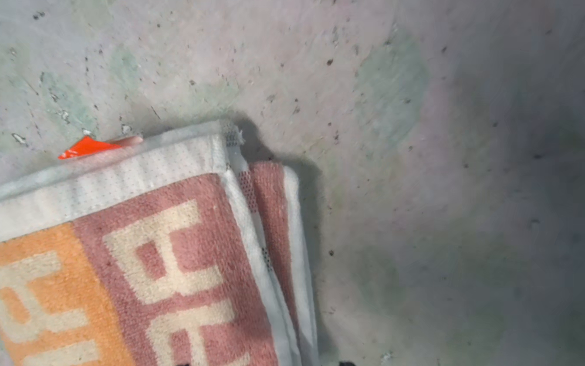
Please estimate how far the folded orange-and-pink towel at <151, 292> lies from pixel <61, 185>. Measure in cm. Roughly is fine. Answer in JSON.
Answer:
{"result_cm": 5}
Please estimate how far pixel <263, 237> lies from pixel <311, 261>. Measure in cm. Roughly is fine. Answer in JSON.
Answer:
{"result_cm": 4}
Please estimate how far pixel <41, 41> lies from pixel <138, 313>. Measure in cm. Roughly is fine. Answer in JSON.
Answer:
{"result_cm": 12}
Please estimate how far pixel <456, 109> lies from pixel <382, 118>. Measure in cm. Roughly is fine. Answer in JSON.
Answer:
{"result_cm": 3}
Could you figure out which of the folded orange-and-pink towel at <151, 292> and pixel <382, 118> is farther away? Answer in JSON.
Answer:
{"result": "pixel <382, 118>"}
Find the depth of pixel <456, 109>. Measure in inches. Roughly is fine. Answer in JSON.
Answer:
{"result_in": 6}
